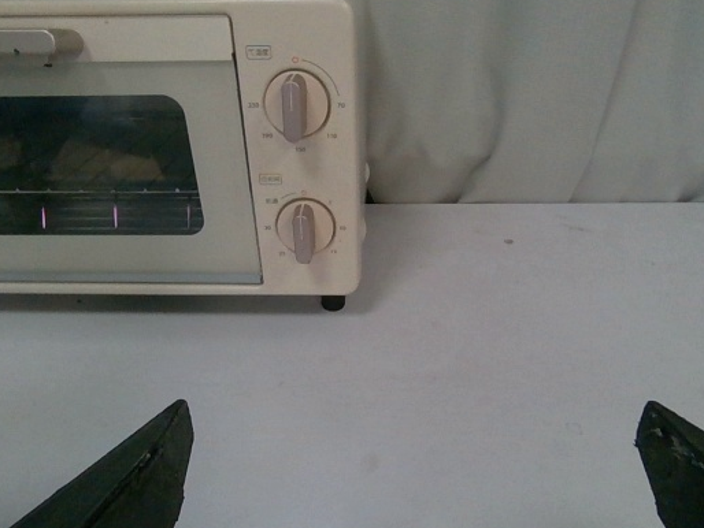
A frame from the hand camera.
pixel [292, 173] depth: 0.322 meters
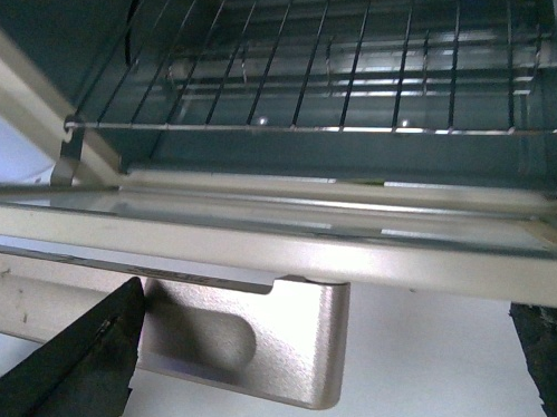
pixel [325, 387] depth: 0.089 meters
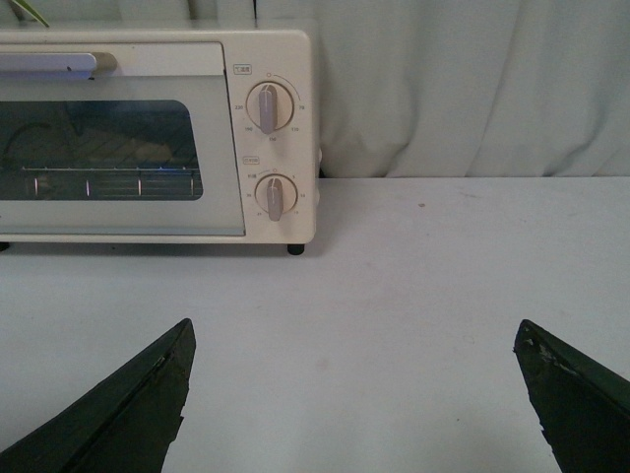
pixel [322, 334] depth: 0.306 meters
